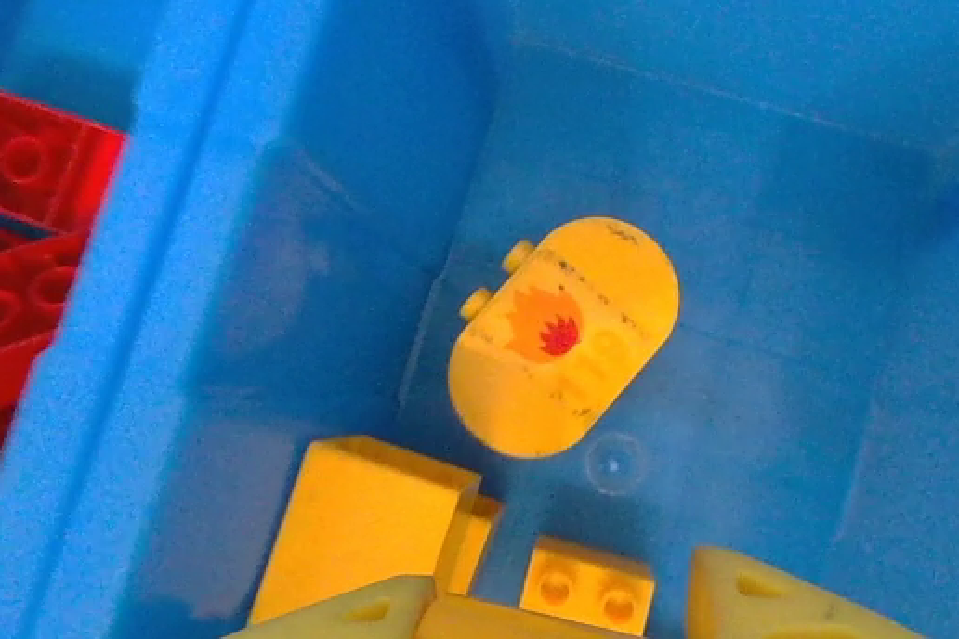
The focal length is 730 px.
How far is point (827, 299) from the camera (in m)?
0.202
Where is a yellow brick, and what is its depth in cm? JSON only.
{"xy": [573, 582], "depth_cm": 17.9}
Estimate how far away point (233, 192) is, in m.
0.101
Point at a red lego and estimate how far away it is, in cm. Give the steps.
Position in the image: (28, 160)
Edges: (9, 214), (46, 109)
Apparent size = √((46 - 9)² + (214 - 109)²) = 111 px
Actual size ≈ 3.1 cm
Distance from the camera = focal length × actual size / apparent size = 730 × 3.1 / 111 = 20.4 cm
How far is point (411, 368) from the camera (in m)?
0.205
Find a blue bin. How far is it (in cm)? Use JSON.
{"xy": [855, 95], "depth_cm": 19.1}
